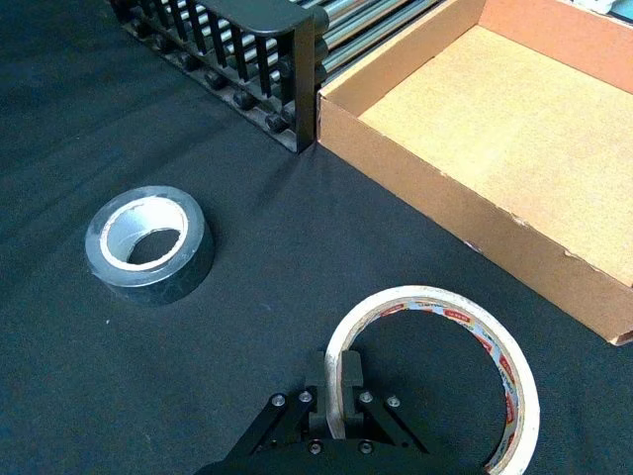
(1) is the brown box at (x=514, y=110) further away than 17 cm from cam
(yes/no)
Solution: yes
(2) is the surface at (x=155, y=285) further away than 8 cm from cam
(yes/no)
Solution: yes
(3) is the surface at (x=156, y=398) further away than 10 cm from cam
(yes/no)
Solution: yes
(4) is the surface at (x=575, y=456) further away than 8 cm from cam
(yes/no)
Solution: yes
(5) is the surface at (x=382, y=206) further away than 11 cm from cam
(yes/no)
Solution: yes
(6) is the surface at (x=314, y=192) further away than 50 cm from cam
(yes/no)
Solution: no
